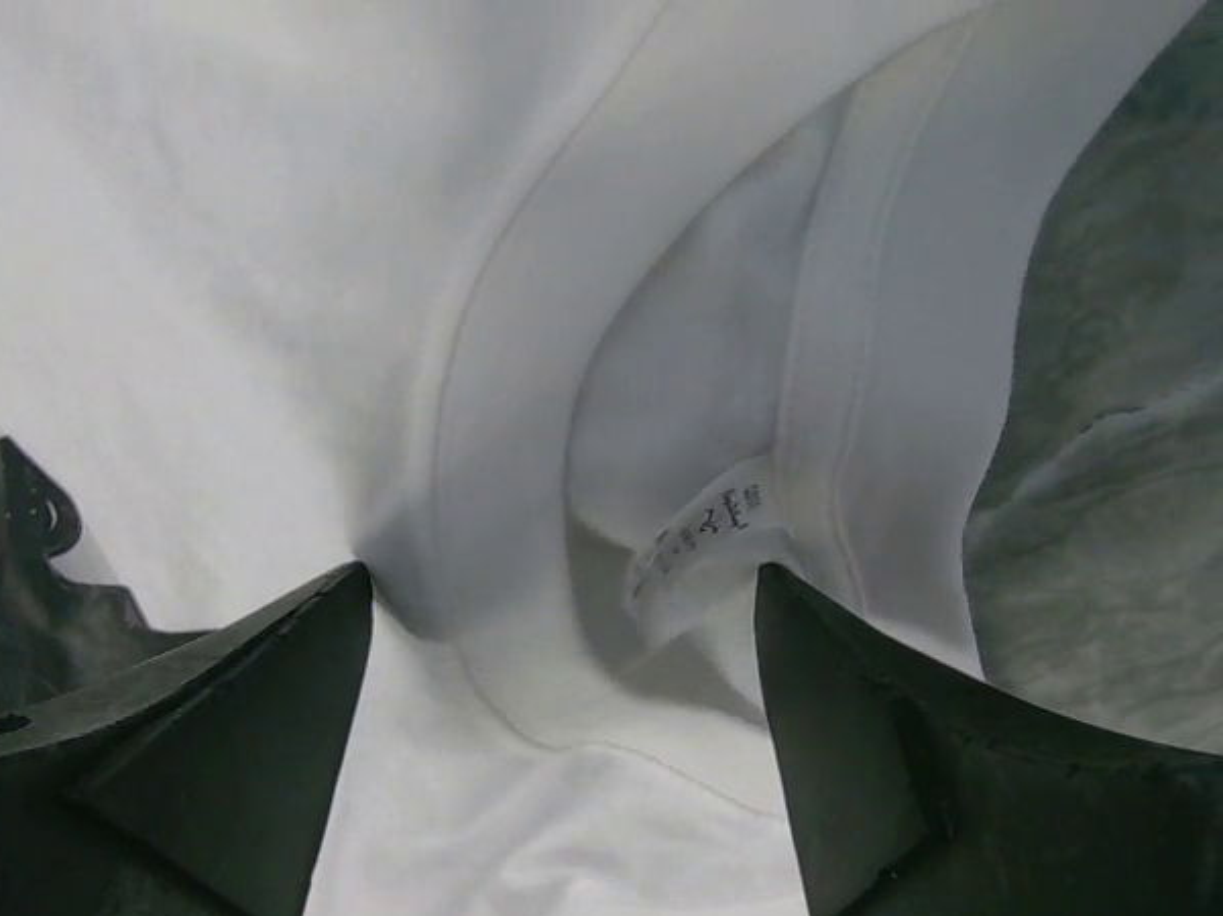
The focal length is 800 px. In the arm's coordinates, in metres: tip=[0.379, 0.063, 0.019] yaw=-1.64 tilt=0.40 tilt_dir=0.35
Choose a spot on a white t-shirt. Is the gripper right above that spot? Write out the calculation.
White t-shirt: at (430, 290)
Where the gripper would land: (562, 575)
Gap right in the image ≈ -0.020 m
Gap up in the image ≈ 0.054 m
Image right, in the arm's axes = (cos(yaw), sin(yaw)) = (cos(-1.64), sin(-1.64)) = (-0.069, -0.998)
Image up, in the arm's axes = (-sin(yaw), cos(yaw)) = (0.998, -0.069)
Move = gap right × image right + gap up × image up = -0.020 × (-0.069, -0.998) + 0.054 × (0.998, -0.069) = (0.055, 0.016) m
Target = tip + move = (0.379, 0.063) + (0.055, 0.016) = (0.434, 0.079) m
Distance to move = √(0.055² + 0.016²) = 0.057 m
Lined up (within 0.02 m)? 0.057 ≥ 0.02, so no
